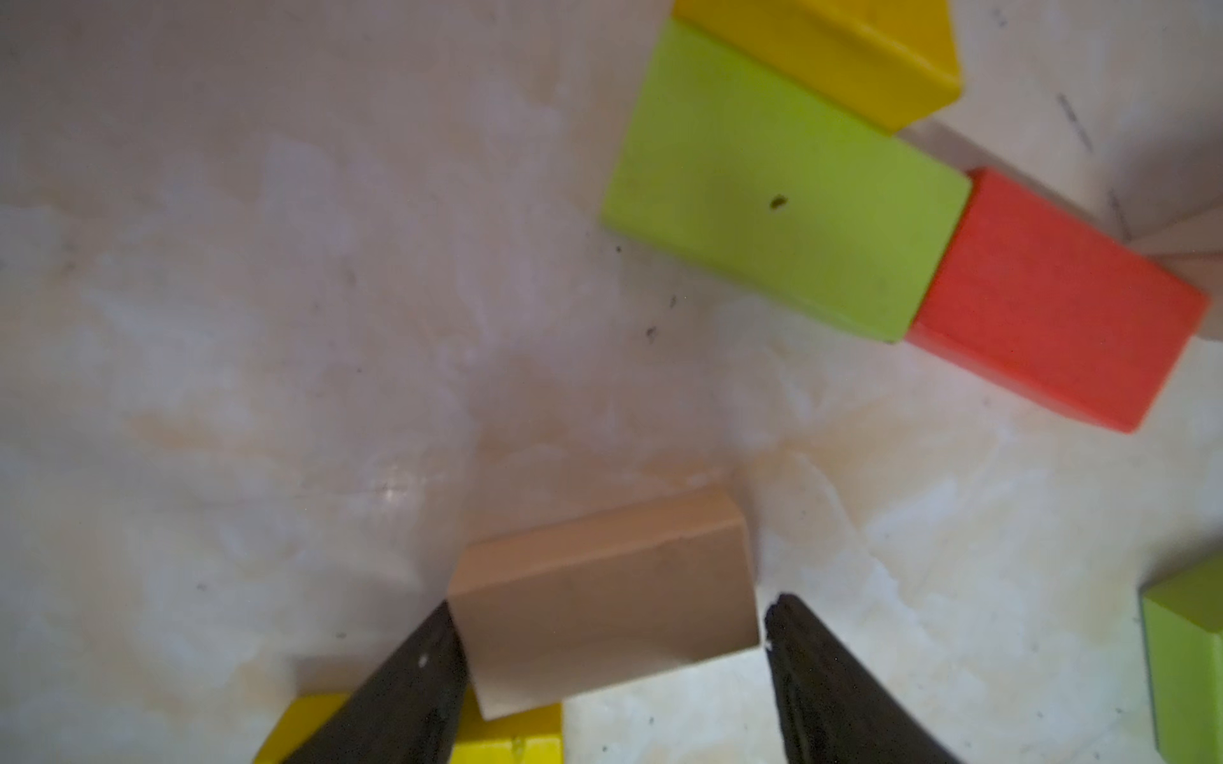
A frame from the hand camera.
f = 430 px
Moving your eyes upward from the bottom of the picture, which do you hit first: the lime green block at <758, 181> or the tan block at <600, 600>?
A. the tan block
B. the lime green block

A

If I want a cropped picture showing the red block at <1051, 311> without the tan block at <600, 600>, should I cut from the left or right side?
A. right
B. left

B

Would rotating the camera to the right push the red block at <1051, 311> further from the centre of view?
A. yes
B. no

B

With pixel rows counted downward from the top edge, which has the larger row number, the red block at <1051, 311> or the lime green block at <758, 181>?
A. the lime green block
B. the red block

B

Cutting away the image from the bottom up, is the tan block at <600, 600> gone before the red block at <1051, 311>?
A. no
B. yes

B

